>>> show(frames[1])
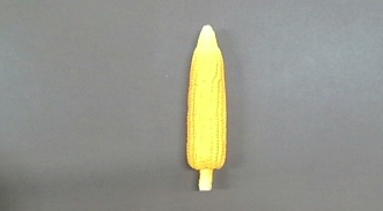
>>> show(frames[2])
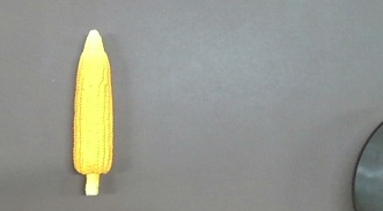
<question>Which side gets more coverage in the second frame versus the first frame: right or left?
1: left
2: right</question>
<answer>2</answer>
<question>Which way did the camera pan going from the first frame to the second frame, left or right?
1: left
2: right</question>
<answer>2</answer>
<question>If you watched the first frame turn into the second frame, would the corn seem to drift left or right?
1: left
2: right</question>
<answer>1</answer>
